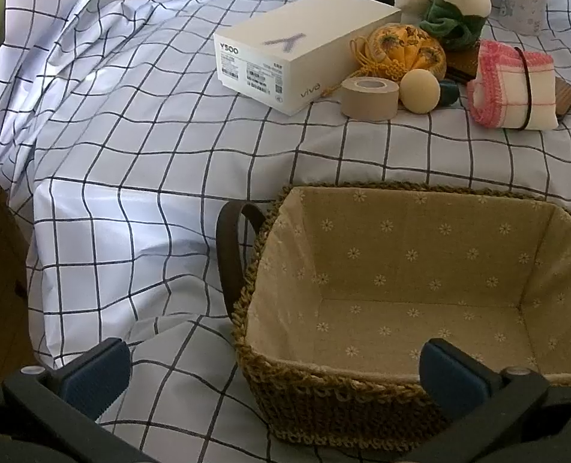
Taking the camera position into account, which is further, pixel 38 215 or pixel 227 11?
pixel 227 11

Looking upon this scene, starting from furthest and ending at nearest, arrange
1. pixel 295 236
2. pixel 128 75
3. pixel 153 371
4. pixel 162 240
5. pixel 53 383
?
pixel 128 75 → pixel 162 240 → pixel 295 236 → pixel 153 371 → pixel 53 383

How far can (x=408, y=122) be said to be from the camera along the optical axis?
34.4 centimetres

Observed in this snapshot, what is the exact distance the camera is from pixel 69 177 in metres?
0.341

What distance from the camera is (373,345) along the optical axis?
31.3 cm

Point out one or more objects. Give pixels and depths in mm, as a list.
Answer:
- lined wicker basket [321,387]: 187 mm

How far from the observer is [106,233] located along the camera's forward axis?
36.0cm

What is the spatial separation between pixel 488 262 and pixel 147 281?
27.3 centimetres

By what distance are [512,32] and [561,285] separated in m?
0.378

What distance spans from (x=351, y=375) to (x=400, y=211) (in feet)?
0.555

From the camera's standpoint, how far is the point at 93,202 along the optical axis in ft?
1.128

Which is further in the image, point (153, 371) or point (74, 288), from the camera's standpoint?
point (74, 288)

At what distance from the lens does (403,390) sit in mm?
176

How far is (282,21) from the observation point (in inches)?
14.99

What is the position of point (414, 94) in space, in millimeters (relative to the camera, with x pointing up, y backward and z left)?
(113, -349, -107)

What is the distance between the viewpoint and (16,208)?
40.1cm

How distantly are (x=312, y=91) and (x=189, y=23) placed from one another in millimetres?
220

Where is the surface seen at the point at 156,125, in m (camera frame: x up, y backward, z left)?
(0.094, -0.376, 0.113)
